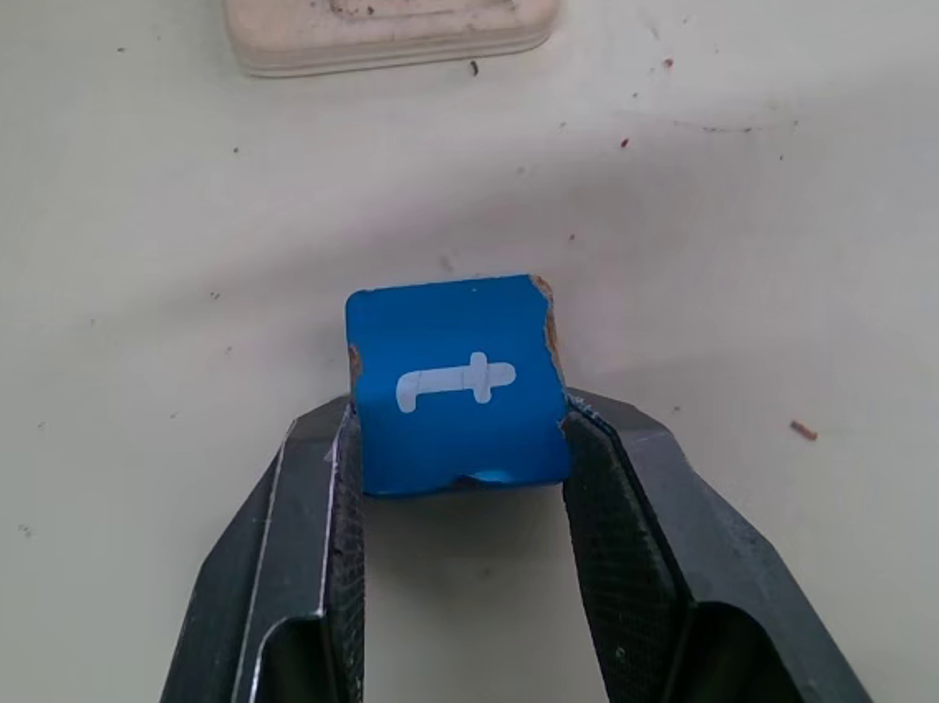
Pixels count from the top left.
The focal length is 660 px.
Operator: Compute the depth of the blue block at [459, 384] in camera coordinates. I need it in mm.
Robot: Somewhere near 94 mm.
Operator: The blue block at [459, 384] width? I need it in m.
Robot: Best guess: 0.030 m.
